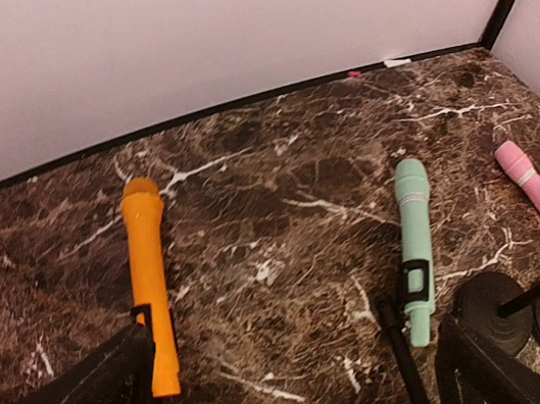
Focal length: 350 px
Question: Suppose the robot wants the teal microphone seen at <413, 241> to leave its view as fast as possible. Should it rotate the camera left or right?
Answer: left

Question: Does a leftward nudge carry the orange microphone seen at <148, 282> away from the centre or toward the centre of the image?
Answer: away from the centre

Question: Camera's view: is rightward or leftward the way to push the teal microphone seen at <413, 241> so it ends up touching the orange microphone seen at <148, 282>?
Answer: leftward

